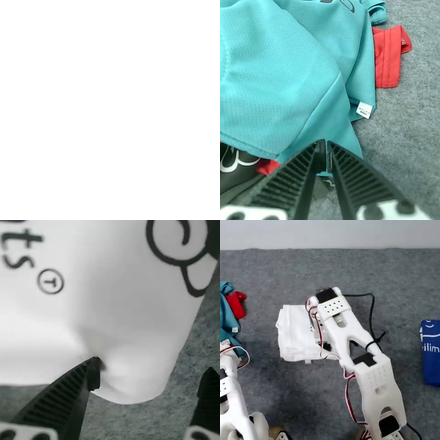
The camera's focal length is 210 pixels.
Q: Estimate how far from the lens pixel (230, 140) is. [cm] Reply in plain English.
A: Pixel (230, 140) is at a depth of 10.0cm.
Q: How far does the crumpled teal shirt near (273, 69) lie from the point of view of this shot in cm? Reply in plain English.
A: Measured from the camera, the crumpled teal shirt near (273, 69) is 12.1cm away.
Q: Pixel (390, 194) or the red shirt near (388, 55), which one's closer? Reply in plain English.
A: Of the red shirt near (388, 55) and pixel (390, 194), the shallower in depth is pixel (390, 194).
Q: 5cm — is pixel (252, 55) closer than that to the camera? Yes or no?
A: no
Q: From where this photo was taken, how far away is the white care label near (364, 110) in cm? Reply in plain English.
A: The range from the camera to the white care label near (364, 110) is 19.2cm.
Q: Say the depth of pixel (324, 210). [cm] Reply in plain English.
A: The camera sees pixel (324, 210) at a depth of 17.1cm.
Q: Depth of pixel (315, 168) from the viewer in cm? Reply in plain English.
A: Pixel (315, 168) appears at a camera distance of 11.5cm.
